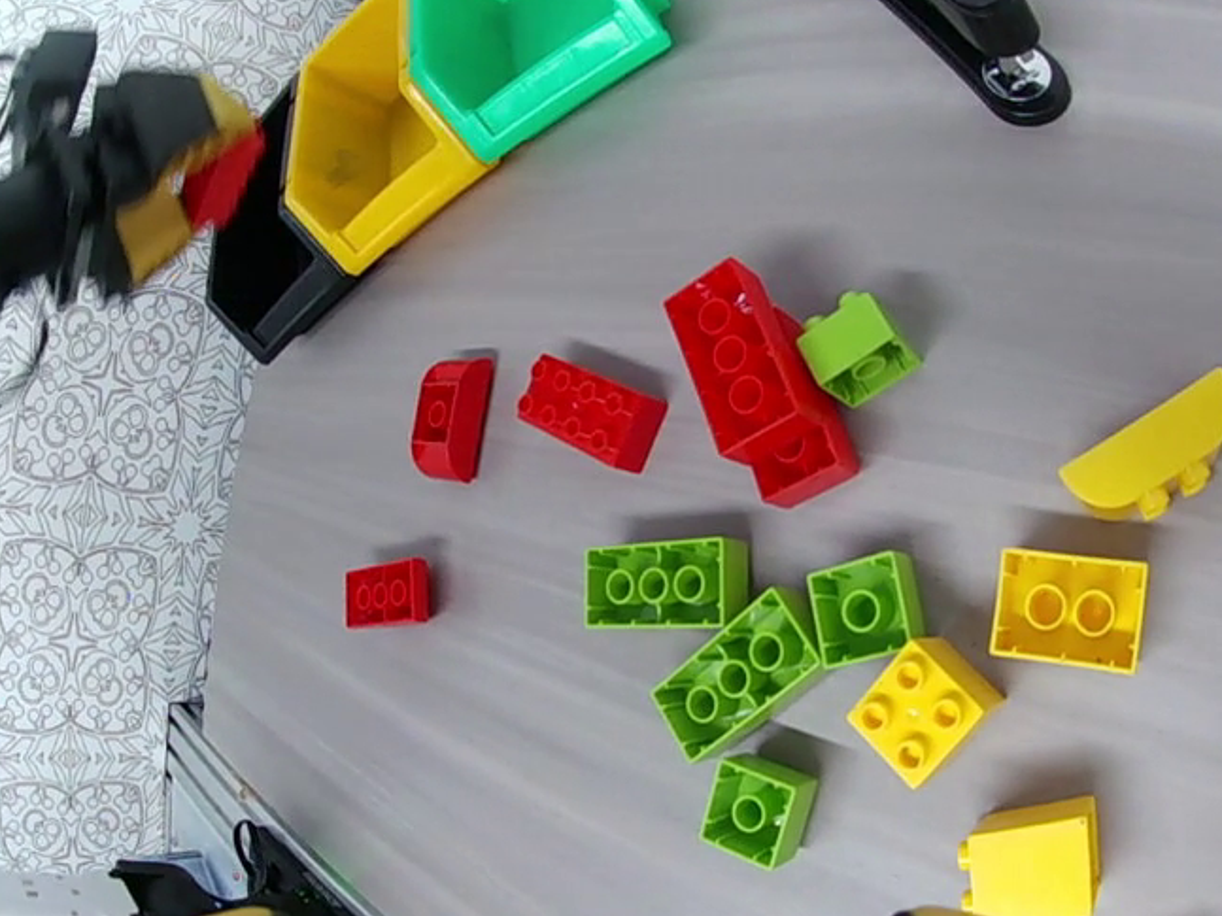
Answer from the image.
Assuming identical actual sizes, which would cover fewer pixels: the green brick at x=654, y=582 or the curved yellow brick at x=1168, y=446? The green brick.
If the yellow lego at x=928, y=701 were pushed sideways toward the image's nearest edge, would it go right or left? Right.
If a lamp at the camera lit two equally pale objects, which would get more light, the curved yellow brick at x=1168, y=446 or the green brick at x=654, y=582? The curved yellow brick.
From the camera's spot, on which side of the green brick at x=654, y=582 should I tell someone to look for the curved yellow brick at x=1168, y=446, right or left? Right.
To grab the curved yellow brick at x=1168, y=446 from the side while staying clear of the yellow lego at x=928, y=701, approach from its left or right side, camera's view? Right.
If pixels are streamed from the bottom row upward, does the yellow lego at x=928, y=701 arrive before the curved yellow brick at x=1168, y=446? Yes.
